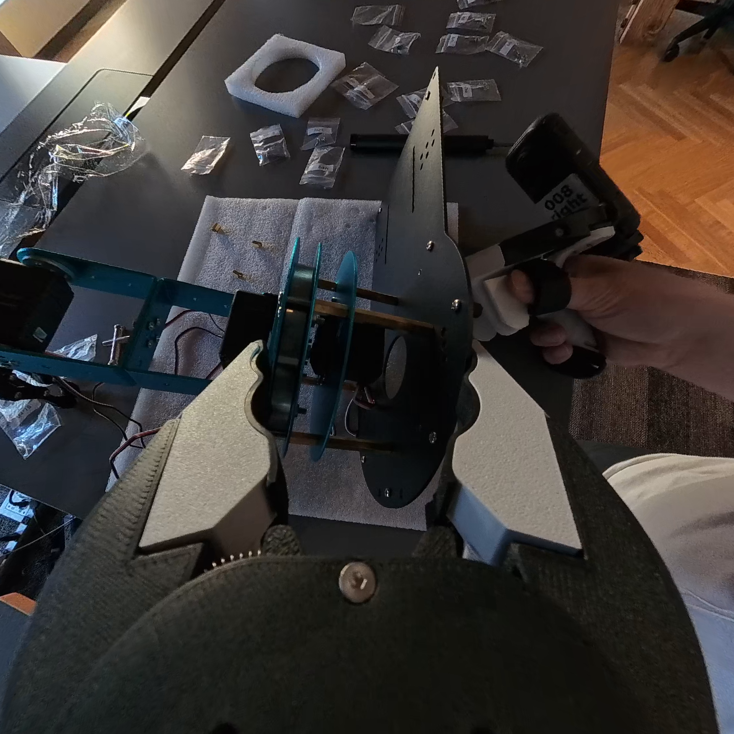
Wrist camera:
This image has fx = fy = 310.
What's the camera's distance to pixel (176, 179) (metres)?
0.370 m
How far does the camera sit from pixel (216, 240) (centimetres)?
33.2 cm
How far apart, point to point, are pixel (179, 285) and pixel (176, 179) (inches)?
11.6 in
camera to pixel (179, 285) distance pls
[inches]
6.8 in
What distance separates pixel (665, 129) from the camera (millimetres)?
1705 mm
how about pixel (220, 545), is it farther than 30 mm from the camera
yes
